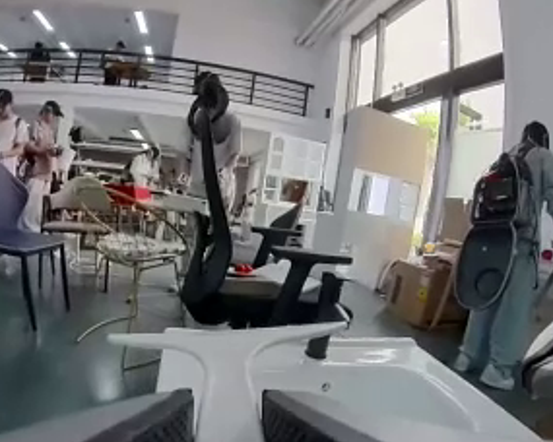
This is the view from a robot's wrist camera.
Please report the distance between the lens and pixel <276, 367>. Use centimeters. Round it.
Estimated at 50 cm.
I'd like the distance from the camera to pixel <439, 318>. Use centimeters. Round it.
It's about 222 cm away.
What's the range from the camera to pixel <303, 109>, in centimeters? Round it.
The depth is 673 cm.
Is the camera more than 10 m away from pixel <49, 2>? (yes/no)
no
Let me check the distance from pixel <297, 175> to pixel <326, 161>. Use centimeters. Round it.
Roughly 84 cm in a straight line.
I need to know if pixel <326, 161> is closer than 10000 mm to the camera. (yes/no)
yes
